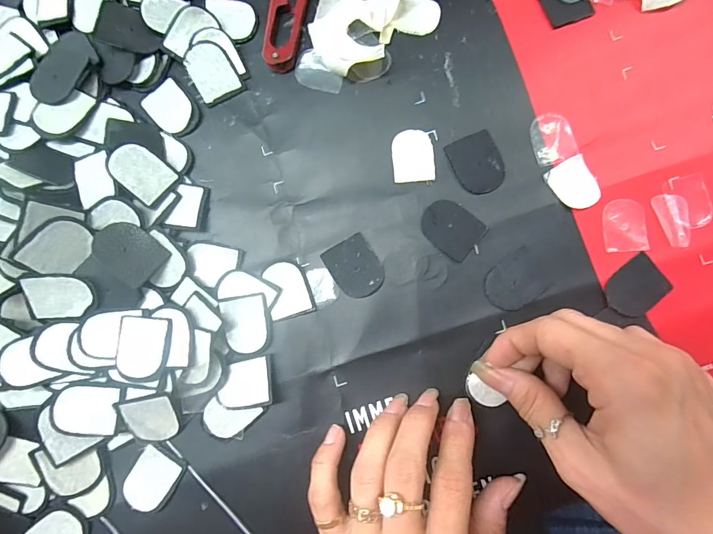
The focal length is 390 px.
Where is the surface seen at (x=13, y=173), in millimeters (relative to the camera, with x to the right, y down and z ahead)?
(-179, -49, 204)

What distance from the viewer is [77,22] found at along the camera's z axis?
231 millimetres

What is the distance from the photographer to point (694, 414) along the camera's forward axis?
0.145 m

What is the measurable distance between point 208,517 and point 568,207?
267 mm

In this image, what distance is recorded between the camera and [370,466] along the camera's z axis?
0.603 ft

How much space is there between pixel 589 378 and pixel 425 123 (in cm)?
15.8

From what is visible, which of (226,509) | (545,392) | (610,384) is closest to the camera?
(610,384)

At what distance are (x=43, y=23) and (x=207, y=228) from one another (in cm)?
16.2

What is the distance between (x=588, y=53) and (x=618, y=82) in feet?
0.083

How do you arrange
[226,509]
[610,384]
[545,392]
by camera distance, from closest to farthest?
[610,384] → [545,392] → [226,509]

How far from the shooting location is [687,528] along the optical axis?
13.9cm

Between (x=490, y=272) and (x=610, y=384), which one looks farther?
(x=490, y=272)

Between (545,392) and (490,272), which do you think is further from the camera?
(490,272)

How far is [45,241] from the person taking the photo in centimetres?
19.8

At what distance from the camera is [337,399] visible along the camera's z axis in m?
0.221

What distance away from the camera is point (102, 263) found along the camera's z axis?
208mm

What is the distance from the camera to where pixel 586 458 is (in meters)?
0.167

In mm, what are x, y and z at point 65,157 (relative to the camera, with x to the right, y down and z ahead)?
(-163, -61, 220)

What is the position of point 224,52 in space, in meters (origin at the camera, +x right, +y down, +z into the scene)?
(-0.078, -0.128, 0.233)

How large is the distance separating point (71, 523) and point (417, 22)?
34.5 cm

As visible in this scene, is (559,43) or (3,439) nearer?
(3,439)

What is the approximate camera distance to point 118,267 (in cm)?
20.9

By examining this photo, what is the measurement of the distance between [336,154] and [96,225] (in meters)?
0.138
